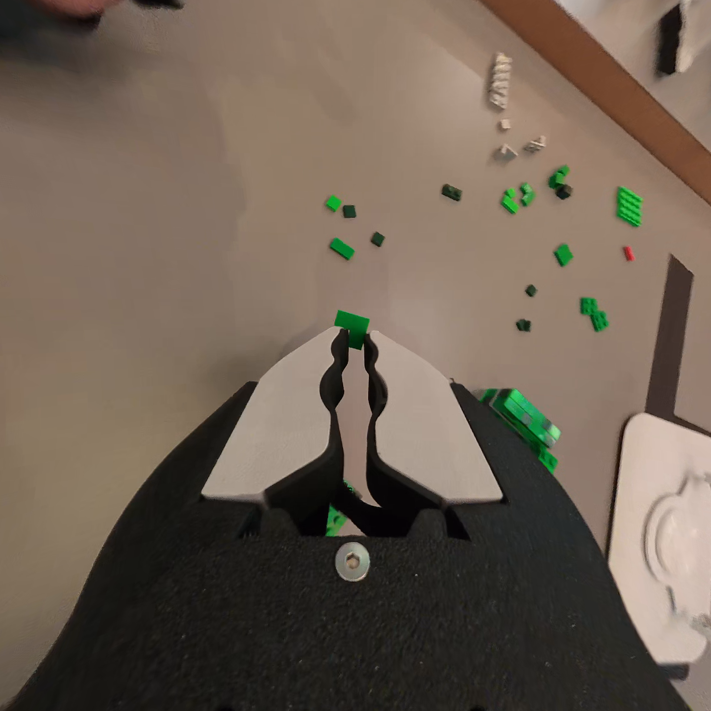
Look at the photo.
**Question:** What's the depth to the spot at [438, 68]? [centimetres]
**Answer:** The camera is 24.1 cm from the spot at [438, 68].

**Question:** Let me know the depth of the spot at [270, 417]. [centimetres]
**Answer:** The spot at [270, 417] sits about 8.2 cm away.

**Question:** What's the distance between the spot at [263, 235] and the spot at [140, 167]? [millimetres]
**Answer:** Estimated: 73 mm.

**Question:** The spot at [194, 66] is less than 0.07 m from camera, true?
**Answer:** no

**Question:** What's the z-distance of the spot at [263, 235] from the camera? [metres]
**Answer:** It's roughly 0.190 m from the lens.

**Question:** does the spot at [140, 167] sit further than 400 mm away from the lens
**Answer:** no

